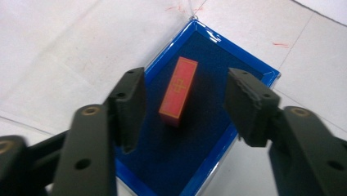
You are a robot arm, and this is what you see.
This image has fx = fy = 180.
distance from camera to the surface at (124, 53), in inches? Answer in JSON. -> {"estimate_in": 6.3}
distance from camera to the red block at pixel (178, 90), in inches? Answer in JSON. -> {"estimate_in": 3.5}
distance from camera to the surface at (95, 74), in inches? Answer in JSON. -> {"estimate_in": 6.2}
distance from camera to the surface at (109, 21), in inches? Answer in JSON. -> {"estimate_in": 6.7}
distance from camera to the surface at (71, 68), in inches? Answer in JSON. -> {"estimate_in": 6.2}
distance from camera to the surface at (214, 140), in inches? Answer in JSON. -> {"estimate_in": 4.9}
